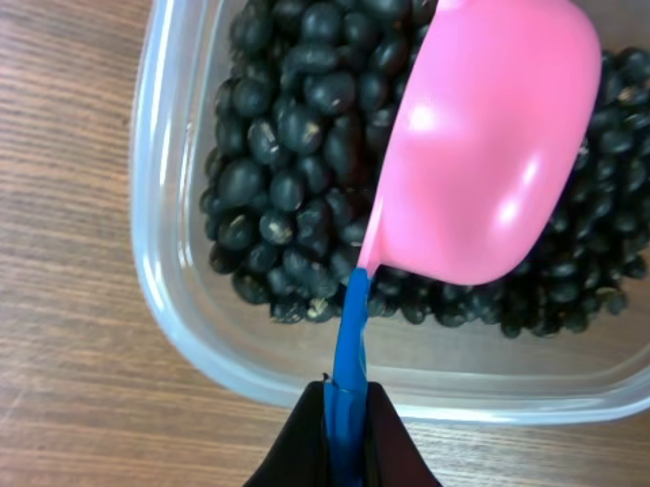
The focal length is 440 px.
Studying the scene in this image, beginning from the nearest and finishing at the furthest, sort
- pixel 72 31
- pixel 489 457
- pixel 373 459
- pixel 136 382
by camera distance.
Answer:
1. pixel 373 459
2. pixel 72 31
3. pixel 136 382
4. pixel 489 457

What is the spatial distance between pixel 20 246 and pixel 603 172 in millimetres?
186

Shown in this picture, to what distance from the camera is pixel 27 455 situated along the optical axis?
0.561ft

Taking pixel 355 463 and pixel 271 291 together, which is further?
pixel 271 291

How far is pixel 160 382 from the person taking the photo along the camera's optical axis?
17.3cm

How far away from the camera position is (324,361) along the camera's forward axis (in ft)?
0.596

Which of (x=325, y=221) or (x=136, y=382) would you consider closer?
(x=325, y=221)

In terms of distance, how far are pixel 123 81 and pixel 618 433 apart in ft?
0.944

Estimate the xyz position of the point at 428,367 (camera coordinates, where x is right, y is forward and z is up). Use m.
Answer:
(0.047, 0.194, -0.055)

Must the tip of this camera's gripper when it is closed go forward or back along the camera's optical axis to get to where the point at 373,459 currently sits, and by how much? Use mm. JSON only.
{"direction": "back", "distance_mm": 33}

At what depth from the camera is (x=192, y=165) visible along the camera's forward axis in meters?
0.150

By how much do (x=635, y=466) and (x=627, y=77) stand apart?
23.2 centimetres

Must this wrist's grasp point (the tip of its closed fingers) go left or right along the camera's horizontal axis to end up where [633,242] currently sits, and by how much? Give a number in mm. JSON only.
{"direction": "right", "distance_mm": 93}

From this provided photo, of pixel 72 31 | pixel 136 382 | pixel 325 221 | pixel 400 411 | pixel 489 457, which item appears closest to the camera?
pixel 325 221

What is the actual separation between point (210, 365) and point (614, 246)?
0.149m

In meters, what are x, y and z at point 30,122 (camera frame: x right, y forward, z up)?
(-0.091, 0.139, 0.038)

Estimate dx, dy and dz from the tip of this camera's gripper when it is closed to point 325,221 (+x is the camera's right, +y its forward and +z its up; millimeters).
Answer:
(-4, 16, 40)

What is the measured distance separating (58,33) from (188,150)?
4.9 centimetres

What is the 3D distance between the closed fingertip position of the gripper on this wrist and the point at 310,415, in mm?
21

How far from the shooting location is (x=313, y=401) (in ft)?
0.264

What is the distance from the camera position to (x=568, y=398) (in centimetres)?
21.7

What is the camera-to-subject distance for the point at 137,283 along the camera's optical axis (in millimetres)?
160

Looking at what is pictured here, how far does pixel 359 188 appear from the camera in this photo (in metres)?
0.111

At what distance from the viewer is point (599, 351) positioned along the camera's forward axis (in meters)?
0.211

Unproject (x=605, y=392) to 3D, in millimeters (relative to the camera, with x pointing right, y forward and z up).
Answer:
(147, 221, -78)

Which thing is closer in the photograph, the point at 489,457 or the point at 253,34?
the point at 253,34

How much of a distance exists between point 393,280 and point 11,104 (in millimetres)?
128
